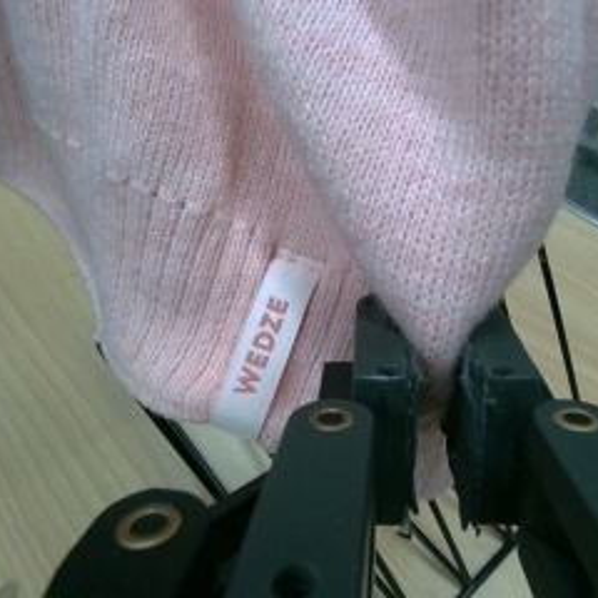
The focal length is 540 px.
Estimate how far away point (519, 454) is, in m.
0.079
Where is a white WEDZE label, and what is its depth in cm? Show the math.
Pixel: (280, 302)
Edge pixels: (232, 433), (298, 255)
Apparent size = sqrt((298 - 232)^2 + (433 - 255)^2) = 190 px
True size ≈ 4.3 cm
Distance from the camera = focal length * true size / apparent size = 540 * 4.3 / 190 = 12.2 cm
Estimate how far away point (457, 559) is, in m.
0.263
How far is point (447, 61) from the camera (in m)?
0.080
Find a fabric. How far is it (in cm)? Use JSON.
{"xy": [218, 130], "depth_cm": 10.9}
